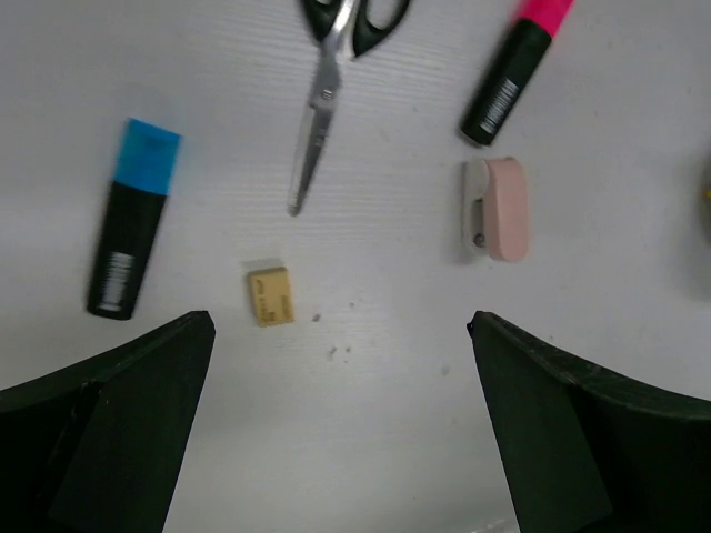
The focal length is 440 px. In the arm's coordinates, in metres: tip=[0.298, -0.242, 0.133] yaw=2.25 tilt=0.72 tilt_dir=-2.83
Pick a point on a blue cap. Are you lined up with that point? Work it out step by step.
Blue cap: pixel (147, 158)
Where the gripper would land, going straight down: (287, 256)
Error right in the picture ≈ -0.071 m
Error up in the picture ≈ 0.057 m
Picture right, in the arm's axes = (cos(yaw), sin(yaw)) = (cos(2.25), sin(2.25)) = (-0.628, 0.778)
Picture up, in the arm's axes = (-sin(yaw), cos(yaw)) = (-0.778, -0.628)
Move = error right * picture right + error up * picture up = -0.071 * (-0.628, 0.778) + 0.057 * (-0.778, -0.628) = (0.000, -0.091) m
Target = tip + move = (0.298, -0.242) + (0.000, -0.091) = (0.298, -0.333) m
Length of the move = sqrt(0.000^2 + (-0.091)^2) = 0.091 m
Lined up (within 0.02 m)? 0.091 >= 0.02, so no
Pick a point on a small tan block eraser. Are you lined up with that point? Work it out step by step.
Small tan block eraser: pixel (270, 294)
Where the gripper would land, going straight down: (287, 256)
Error right in the picture ≈ -0.013 m
Error up in the picture ≈ -0.021 m
Picture right, in the arm's axes = (cos(yaw), sin(yaw)) = (cos(2.25), sin(2.25)) = (-0.628, 0.778)
Picture up, in the arm's axes = (-sin(yaw), cos(yaw)) = (-0.778, -0.628)
Move = error right * picture right + error up * picture up = -0.013 * (-0.628, 0.778) + (-0.021) * (-0.778, -0.628) = (0.025, 0.003) m
Target = tip + move = (0.298, -0.242) + (0.025, 0.003) = (0.323, -0.239) m
Length of the move = sqrt(0.025^2 + 0.003^2) = 0.025 m
Lined up (within 0.02 m)? 0.025 >= 0.02, so no
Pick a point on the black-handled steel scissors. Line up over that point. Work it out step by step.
Black-handled steel scissors: pixel (317, 122)
Where the gripper would land, going straight down: (287, 256)
Error right in the picture ≈ 0.019 m
Error up in the picture ≈ 0.077 m
Picture right, in the arm's axes = (cos(yaw), sin(yaw)) = (cos(2.25), sin(2.25)) = (-0.628, 0.778)
Picture up, in the arm's axes = (-sin(yaw), cos(yaw)) = (-0.778, -0.628)
Move = error right * picture right + error up * picture up = 0.019 * (-0.628, 0.778) + 0.077 * (-0.778, -0.628) = (-0.072, -0.034) m
Target = tip + move = (0.298, -0.242) + (-0.072, -0.034) = (0.226, -0.276) m
Length of the move = sqrt((-0.072)^2 + (-0.034)^2) = 0.080 m
Lined up before the move (within 0.02 m)? 0.080 >= 0.02, so no
